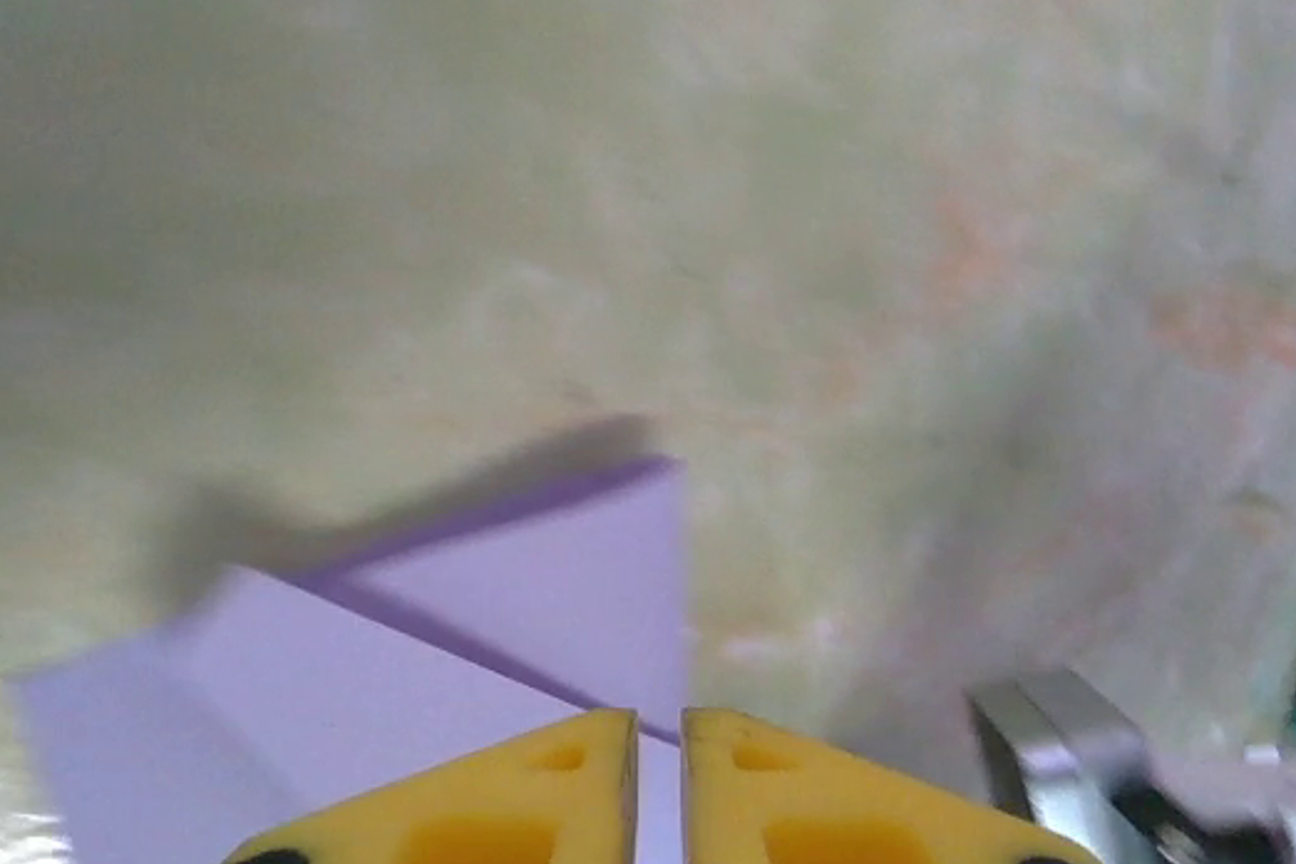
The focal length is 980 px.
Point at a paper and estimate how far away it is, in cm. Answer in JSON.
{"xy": [204, 731], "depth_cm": 12.8}
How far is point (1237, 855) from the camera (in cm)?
16.5
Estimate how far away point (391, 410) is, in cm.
13.8
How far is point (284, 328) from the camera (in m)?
0.126
